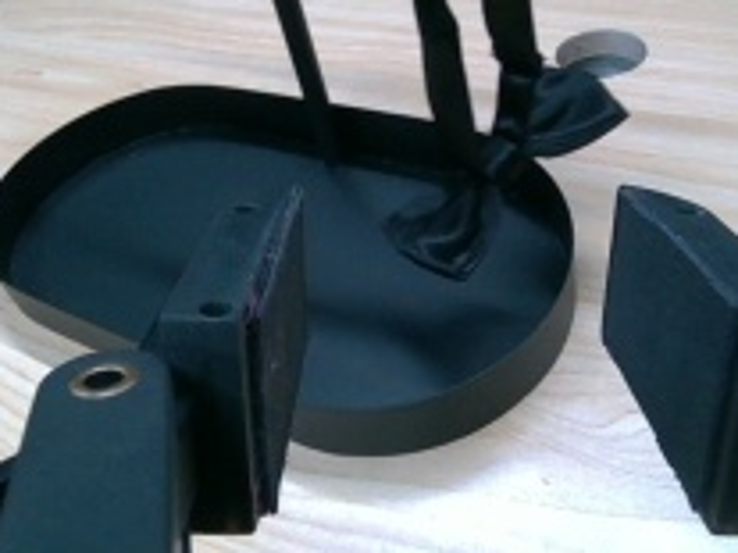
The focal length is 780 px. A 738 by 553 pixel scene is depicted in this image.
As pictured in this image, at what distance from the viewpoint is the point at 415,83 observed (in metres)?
0.44

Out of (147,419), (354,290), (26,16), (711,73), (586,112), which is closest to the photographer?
(147,419)

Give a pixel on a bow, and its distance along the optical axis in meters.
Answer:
(508, 130), 0.273 meters

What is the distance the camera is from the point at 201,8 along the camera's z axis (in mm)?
567

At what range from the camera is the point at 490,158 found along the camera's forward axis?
27.4 centimetres

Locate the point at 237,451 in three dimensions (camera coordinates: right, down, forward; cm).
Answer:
(-1.3, 1.7, 7.7)

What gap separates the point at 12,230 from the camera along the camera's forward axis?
0.40 meters

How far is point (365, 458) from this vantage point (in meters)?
0.28

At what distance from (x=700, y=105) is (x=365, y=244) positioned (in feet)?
0.59

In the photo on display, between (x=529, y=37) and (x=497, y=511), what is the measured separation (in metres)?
0.16

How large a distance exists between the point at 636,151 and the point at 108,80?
347mm

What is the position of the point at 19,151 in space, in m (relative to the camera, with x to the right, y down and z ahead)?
(-0.213, -0.077, 0.476)

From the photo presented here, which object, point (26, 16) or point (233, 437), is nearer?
point (233, 437)

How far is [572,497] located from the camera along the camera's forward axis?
25.2cm

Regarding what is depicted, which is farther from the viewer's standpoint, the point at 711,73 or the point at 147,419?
the point at 711,73

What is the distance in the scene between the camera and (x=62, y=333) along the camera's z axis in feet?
1.14

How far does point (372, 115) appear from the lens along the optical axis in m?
0.37

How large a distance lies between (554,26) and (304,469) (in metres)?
0.30
